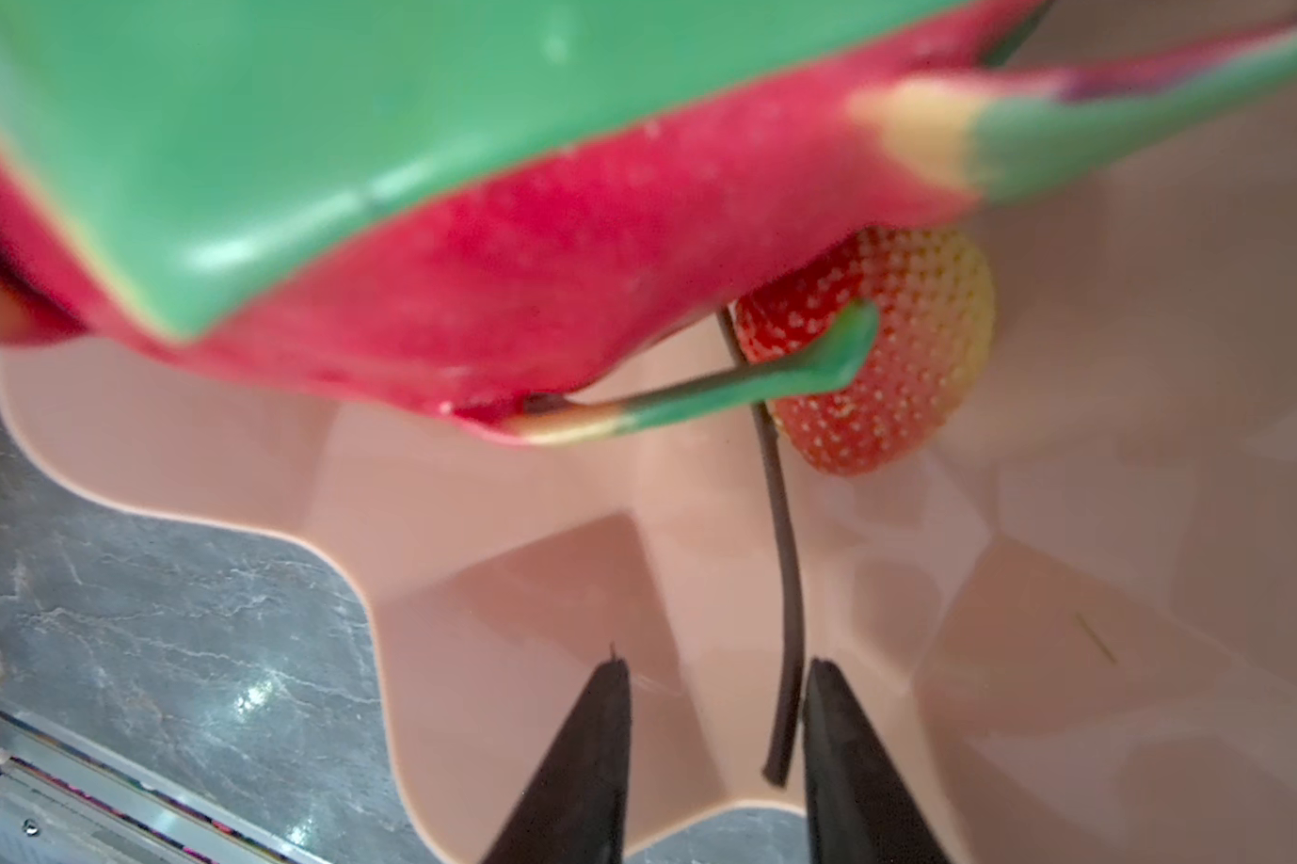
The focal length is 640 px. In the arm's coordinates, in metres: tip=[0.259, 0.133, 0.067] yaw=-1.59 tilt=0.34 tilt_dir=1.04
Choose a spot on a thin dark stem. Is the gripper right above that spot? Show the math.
Thin dark stem: at (793, 625)
Spot straight below the gripper: (753, 569)
Offset right in the picture: about 0.009 m
Offset up in the picture: about -0.006 m
Picture right, in the arm's axes = (cos(yaw), sin(yaw)) = (cos(-1.59), sin(-1.59)) = (-0.019, -1.000)
Picture up, in the arm's axes = (-sin(yaw), cos(yaw)) = (1.000, -0.019)
Move = offset right * picture right + offset up * picture up = 0.009 * (-0.019, -1.000) + (-0.006) * (1.000, -0.019) = (-0.006, -0.009) m
New position = tip + move = (0.259, 0.133) + (-0.006, -0.009) = (0.253, 0.124) m
Length of the move = sqrt((-0.006)^2 + (-0.009)^2) = 0.011 m
Lined up (within 0.02 m)? 0.011 < 0.02, so yes
